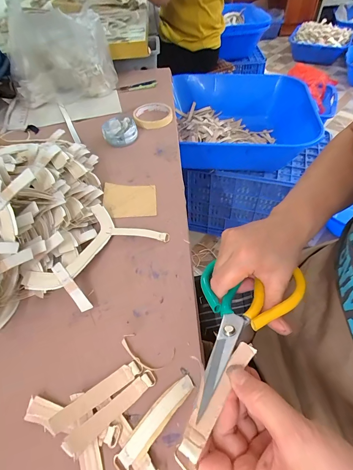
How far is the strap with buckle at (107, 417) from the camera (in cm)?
25.6
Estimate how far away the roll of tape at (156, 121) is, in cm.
61.1
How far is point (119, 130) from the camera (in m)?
0.542
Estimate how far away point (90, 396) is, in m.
0.256
